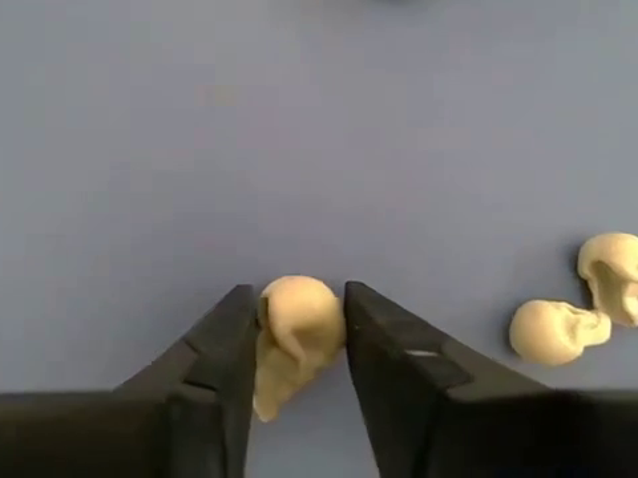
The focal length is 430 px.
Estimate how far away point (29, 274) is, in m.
0.10
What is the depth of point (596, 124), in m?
0.12
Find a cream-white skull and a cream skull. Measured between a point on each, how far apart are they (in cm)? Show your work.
Cream-white skull: pixel (617, 260), depth ~ 10.8 cm
Cream skull: pixel (301, 314), depth ~ 9.5 cm
Difference across the image ~ 8.2 cm
Depth difference = 10.8 - 9.5 = 1.3 cm
Distance = sqrt(difference across the image**2 + depth difference**2) = sqrt(8.2**2 + 1.3**2) = 8.3 cm
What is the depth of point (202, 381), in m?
0.06
